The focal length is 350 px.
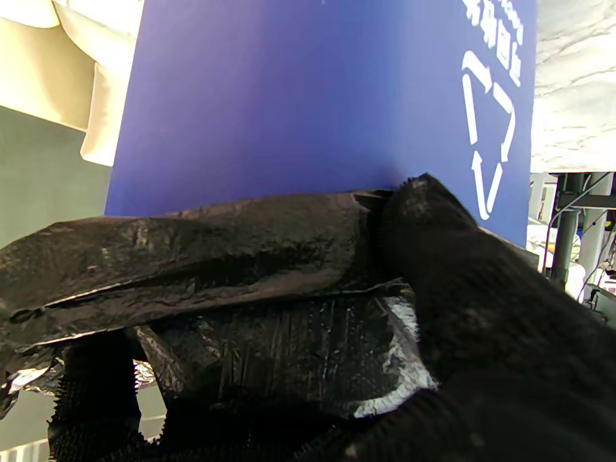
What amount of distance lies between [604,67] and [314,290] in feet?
1.487

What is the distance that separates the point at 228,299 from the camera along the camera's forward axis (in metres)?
0.083

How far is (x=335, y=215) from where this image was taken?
0.290 ft

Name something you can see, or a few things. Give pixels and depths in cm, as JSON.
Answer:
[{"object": "crinkled black plastic garbage bag", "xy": [193, 256], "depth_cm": 8.2}]

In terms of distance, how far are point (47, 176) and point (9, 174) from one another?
46 millimetres

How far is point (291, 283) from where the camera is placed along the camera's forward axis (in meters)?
0.084

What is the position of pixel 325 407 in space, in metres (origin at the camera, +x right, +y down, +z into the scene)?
(0.004, 0.044, 0.088)

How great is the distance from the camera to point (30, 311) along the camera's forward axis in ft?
0.259

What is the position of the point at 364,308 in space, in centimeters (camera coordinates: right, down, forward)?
(1.4, 2.0, 9.2)

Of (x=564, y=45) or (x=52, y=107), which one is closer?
(x=564, y=45)

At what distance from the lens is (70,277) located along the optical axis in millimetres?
80

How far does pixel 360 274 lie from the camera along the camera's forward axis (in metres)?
0.087

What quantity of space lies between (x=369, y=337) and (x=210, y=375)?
4.2 cm

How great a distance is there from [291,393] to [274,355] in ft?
0.034

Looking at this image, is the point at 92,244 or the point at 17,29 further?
the point at 17,29

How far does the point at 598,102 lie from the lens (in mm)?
459

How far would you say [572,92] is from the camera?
441mm

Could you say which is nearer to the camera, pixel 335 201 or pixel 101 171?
pixel 335 201
